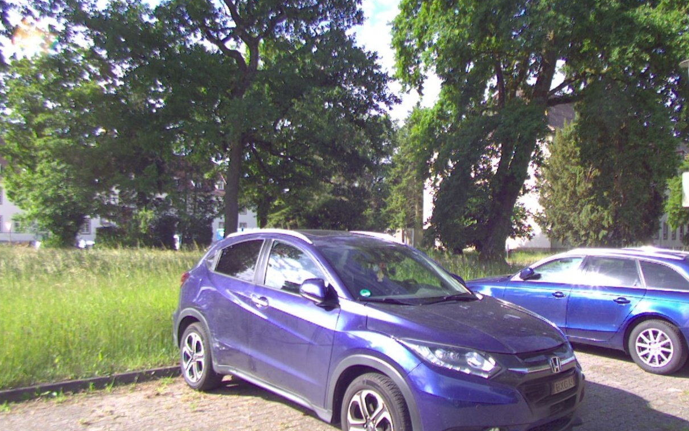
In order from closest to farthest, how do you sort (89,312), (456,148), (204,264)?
(204,264)
(89,312)
(456,148)

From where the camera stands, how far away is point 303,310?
4.31 m

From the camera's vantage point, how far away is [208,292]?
554cm

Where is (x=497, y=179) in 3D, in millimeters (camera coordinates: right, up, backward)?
(7726, 1748, -28248)

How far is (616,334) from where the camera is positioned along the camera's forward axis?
23.0ft

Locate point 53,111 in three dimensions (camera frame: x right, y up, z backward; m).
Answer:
(-24.08, 8.24, -48.16)

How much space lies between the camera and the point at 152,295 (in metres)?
7.69

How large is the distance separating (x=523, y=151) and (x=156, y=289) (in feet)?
54.4

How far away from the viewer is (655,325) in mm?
6638

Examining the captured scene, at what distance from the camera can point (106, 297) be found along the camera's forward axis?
25.0 feet

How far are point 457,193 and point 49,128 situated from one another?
33404 millimetres

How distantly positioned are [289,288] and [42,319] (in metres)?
3.49

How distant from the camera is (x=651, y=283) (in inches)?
269

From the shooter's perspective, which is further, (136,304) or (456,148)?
(456,148)

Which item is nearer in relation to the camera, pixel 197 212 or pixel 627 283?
pixel 627 283

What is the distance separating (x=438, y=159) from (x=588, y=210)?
1821cm

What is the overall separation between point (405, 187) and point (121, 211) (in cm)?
3446

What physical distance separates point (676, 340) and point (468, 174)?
57.4 ft

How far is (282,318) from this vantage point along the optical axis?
4.46 meters

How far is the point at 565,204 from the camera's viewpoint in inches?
1714

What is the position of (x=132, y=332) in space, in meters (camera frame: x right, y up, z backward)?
(-2.53, -1.35, -6.80)

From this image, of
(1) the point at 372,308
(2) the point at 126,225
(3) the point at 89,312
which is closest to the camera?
(1) the point at 372,308

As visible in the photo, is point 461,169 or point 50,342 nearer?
point 50,342
